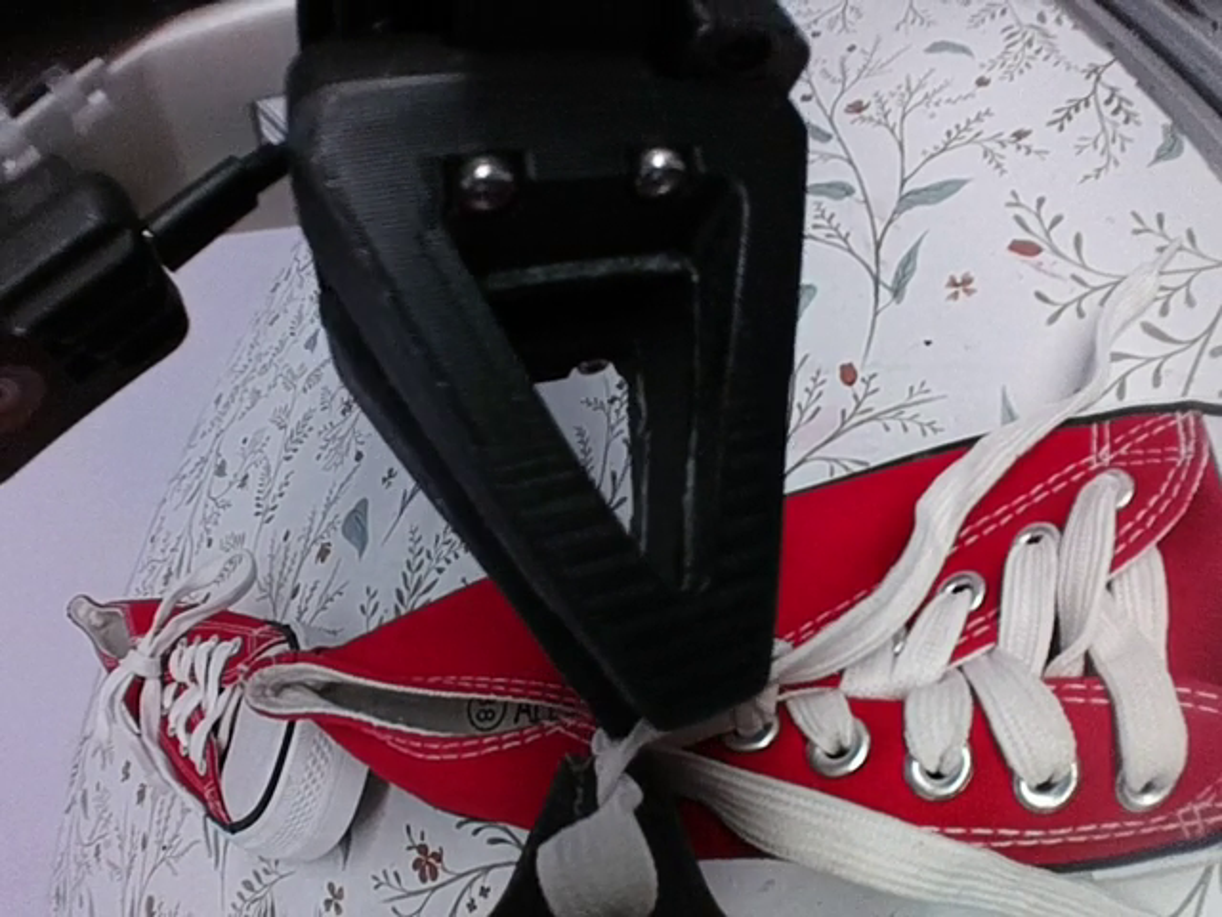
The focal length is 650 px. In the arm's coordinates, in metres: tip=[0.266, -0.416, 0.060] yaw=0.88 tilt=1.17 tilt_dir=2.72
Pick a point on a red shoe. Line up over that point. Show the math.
Red shoe: at (273, 782)
Where the gripper would land: (738, 804)
Gap right in the picture ~ -0.120 m
Gap up in the picture ~ 0.001 m
Picture right, in the arm's axes = (cos(yaw), sin(yaw)) = (cos(0.88), sin(0.88)) = (0.637, 0.771)
Picture up, in the arm's axes = (-sin(yaw), cos(yaw)) = (-0.771, 0.637)
Move = gap right * picture right + gap up * picture up = -0.120 * (0.637, 0.771) + 0.001 * (-0.771, 0.637) = (-0.077, -0.092) m
Target = tip + move = (0.266, -0.416) + (-0.077, -0.092) = (0.189, -0.508) m
Length of the move = sqrt((-0.077)**2 + (-0.092)**2) = 0.120 m
Lined up before moving (within 0.02 m)? 0.120 >= 0.02, so no
